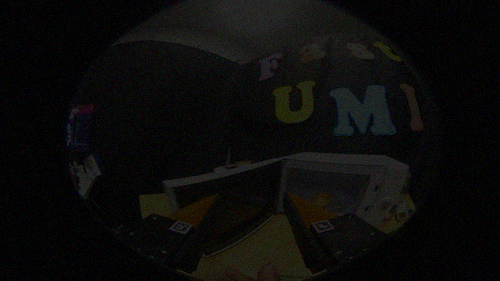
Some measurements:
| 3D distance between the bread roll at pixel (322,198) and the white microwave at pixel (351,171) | 17 centimeters |
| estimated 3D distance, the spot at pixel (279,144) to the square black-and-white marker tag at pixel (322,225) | 76 centimeters |
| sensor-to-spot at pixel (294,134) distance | 74 centimeters |
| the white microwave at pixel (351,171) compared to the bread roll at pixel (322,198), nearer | the white microwave |
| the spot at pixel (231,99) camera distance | 113 centimeters |
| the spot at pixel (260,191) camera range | 32 centimeters |
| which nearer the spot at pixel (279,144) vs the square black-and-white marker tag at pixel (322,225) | the square black-and-white marker tag at pixel (322,225) |
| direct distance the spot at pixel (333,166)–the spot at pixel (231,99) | 110 centimeters |
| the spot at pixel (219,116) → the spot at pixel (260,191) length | 91 centimeters |
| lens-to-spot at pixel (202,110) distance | 96 centimeters |
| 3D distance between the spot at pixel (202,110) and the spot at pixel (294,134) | 75 centimeters |
